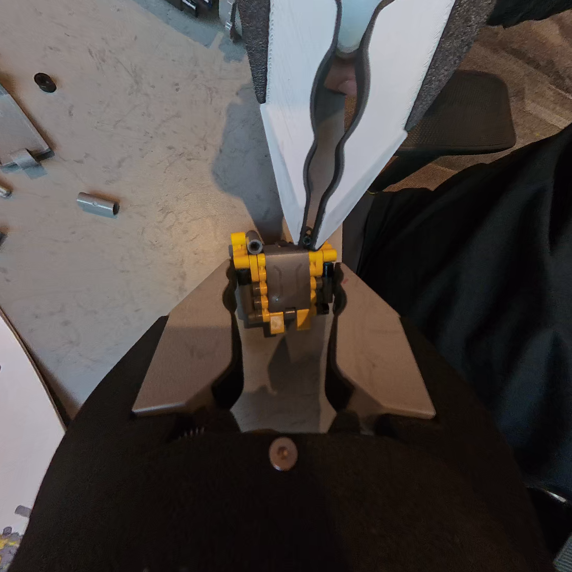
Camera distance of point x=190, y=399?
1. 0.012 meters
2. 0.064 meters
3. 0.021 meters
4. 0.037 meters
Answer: 2.
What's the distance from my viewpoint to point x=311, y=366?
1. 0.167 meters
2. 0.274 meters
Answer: 1.
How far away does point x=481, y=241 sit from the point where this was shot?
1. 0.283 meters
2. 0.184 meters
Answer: 2.
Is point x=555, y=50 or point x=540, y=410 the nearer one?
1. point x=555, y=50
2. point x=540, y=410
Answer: 2.
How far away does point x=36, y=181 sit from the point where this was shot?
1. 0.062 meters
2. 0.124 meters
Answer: 2.
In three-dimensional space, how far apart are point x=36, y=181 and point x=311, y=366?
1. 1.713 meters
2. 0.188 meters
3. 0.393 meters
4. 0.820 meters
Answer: 2.
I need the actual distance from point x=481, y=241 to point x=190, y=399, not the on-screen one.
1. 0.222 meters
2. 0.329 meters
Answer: 1.
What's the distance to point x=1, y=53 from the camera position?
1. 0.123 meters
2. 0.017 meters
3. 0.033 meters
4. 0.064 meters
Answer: 1.
